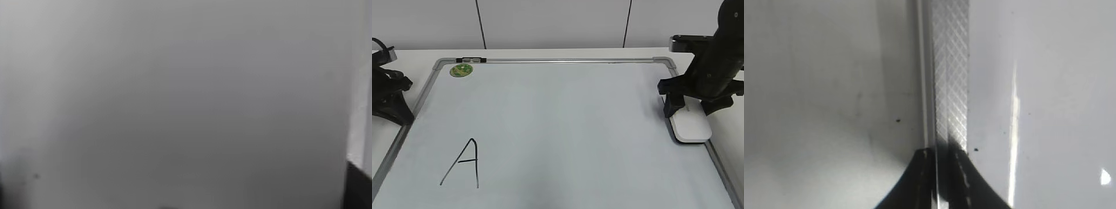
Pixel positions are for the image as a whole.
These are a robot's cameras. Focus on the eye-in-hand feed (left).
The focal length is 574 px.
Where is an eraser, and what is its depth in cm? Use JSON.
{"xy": [175, 109], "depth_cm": 9.5}
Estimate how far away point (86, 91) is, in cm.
9.5
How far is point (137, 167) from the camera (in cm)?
9.7
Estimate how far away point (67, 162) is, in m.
0.097
